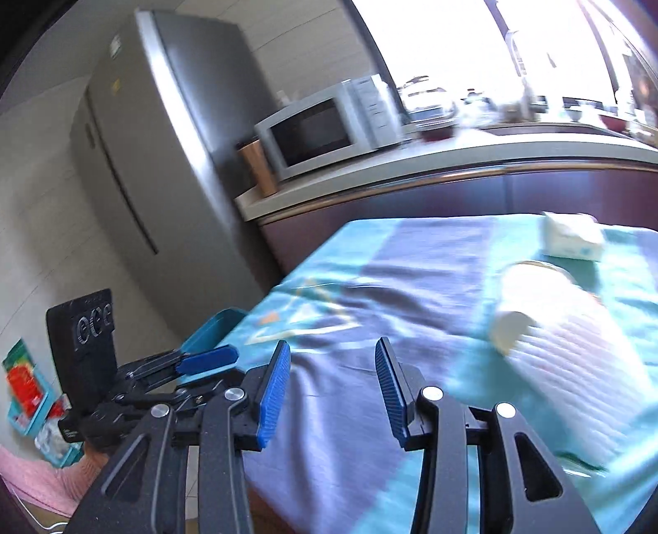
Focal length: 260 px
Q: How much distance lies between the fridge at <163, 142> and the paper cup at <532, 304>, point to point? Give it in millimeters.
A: 906 mm
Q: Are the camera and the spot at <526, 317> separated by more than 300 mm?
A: No
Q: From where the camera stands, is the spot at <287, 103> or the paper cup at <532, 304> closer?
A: The paper cup at <532, 304>
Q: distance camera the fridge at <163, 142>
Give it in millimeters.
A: 598 mm
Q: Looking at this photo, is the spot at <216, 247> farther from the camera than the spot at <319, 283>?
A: Yes
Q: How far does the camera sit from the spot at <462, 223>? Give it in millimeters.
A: 363 mm
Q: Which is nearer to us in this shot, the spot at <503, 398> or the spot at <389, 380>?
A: The spot at <389, 380>
